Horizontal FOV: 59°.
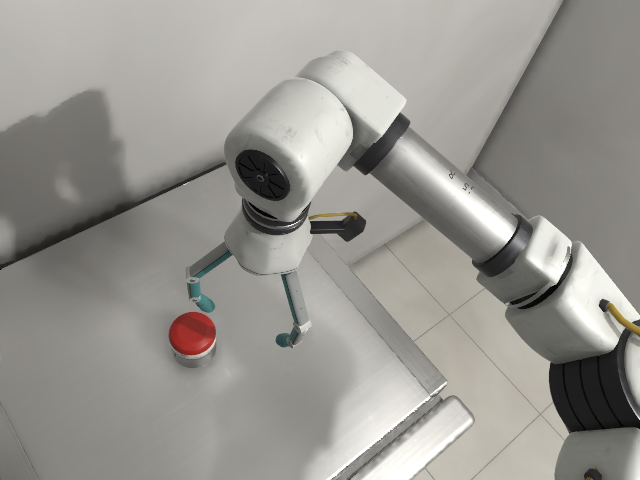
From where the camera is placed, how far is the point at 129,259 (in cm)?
86.0

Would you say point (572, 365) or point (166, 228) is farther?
point (166, 228)

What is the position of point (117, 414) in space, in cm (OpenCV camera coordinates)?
(-26.3, 22.7, 73.4)

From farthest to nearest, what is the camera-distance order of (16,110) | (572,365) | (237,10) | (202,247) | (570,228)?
1. (570,228)
2. (202,247)
3. (237,10)
4. (16,110)
5. (572,365)

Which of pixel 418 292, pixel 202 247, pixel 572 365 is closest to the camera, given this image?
pixel 572 365

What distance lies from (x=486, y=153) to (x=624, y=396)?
1537 mm

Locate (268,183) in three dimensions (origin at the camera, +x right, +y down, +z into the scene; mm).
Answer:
(-38, -42, 418)

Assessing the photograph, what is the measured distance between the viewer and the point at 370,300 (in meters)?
0.878

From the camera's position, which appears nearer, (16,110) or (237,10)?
(16,110)

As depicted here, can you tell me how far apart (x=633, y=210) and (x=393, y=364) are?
42.41 inches

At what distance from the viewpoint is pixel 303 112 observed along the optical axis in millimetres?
407

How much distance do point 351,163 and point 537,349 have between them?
23.2 centimetres

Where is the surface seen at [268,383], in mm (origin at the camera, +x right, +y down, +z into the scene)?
(-71, 199, 784)

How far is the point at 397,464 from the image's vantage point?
752mm

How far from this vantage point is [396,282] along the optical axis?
190.2cm

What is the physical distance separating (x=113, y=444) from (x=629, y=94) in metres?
1.392

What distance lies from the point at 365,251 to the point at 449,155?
1.386 ft

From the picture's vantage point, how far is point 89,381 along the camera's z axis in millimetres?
752

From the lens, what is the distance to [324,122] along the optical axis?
0.412 m

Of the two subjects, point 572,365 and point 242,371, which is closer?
point 572,365

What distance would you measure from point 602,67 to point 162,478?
138.0 cm

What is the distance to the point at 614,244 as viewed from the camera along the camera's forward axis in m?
1.650

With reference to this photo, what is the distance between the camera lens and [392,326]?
0.858 metres
